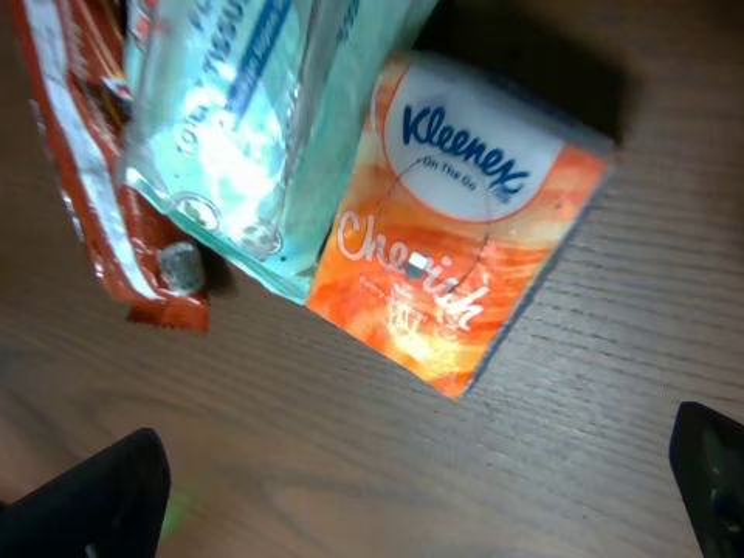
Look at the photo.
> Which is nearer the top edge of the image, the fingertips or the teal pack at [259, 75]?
The teal pack at [259, 75] is closer to the top edge than the fingertips.
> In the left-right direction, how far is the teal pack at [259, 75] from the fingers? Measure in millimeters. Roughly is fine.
Measured sideways from the fingers, the position of the teal pack at [259, 75] is 30mm to the left.
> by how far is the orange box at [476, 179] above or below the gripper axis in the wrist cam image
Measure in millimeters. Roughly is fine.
To bring the jaws onto the orange box at [476, 179] vertically in the wrist view, the gripper should travel 46mm up.
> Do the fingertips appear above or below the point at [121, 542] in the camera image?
In the camera image, the fingertips are above the point at [121, 542].
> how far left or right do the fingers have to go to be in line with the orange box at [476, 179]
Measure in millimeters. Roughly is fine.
The side-to-side move that centers the gripper on the orange box at [476, 179] is 15mm to the right.
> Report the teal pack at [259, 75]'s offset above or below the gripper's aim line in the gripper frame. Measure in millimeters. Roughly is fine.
The up/down move of the end effector in its own frame that lines it up with the teal pack at [259, 75] is 66mm up.
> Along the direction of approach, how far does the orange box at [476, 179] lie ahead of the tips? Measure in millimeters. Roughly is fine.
Along where the gripper points, the separation between its tips and the orange box at [476, 179] is 31mm.
